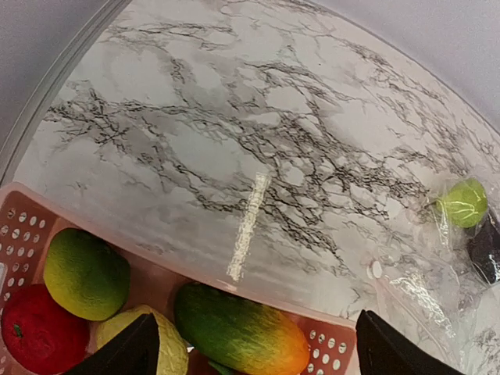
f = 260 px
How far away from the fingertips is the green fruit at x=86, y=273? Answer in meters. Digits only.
0.123
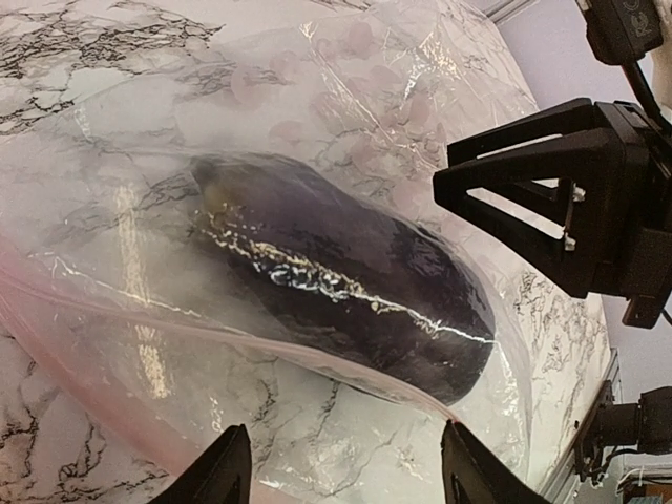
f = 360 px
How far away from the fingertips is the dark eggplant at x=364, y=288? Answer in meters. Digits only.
0.056
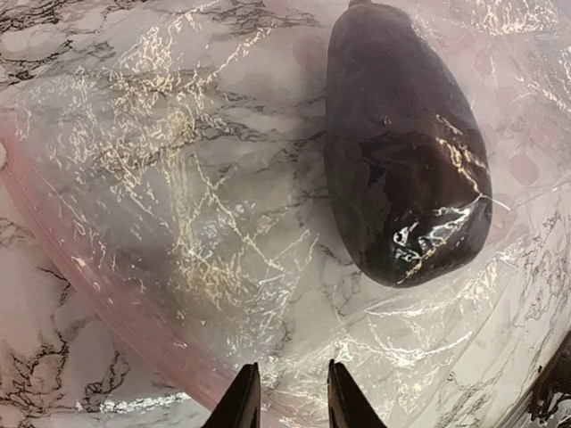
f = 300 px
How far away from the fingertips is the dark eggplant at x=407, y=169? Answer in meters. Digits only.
0.079
